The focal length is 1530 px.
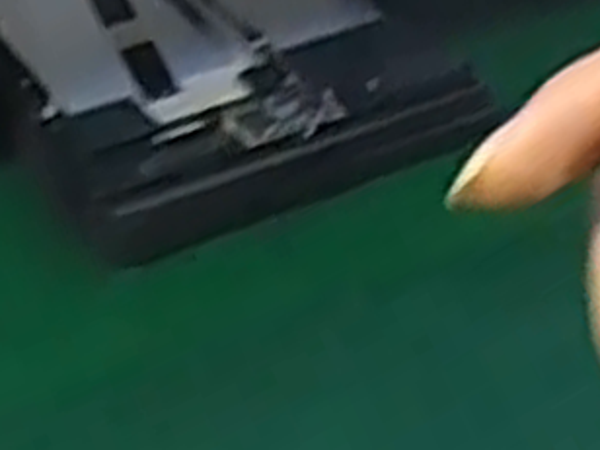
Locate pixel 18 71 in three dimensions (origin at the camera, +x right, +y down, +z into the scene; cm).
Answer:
(-9.6, -5.3, 51.7)

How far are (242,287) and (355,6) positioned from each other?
147 millimetres

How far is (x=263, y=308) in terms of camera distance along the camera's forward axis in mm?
457

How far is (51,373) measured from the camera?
0.46 metres

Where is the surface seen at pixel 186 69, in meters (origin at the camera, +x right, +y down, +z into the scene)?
(-0.040, -0.054, 0.530)

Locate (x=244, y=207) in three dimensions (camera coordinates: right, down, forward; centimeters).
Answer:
(-1.7, -0.5, 47.7)

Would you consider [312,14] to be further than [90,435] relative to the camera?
Yes

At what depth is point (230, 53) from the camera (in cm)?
53.3

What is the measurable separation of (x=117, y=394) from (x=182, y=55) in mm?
138

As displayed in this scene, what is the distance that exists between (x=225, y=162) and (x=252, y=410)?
0.08 meters

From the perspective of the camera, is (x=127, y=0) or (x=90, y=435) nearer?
(x=90, y=435)

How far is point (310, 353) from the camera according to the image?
0.45 meters

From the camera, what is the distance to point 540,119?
0.746ft

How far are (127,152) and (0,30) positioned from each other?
0.08 m

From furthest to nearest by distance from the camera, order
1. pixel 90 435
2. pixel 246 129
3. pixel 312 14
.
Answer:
pixel 312 14 → pixel 246 129 → pixel 90 435

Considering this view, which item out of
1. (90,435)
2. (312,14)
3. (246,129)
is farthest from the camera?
(312,14)

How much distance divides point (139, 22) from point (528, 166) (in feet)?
1.12

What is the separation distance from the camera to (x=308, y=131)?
49.9cm

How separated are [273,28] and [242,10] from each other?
17mm

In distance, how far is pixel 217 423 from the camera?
0.45 meters

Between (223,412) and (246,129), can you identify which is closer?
(223,412)

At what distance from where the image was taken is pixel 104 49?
533 mm

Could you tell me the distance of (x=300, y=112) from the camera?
0.50 metres
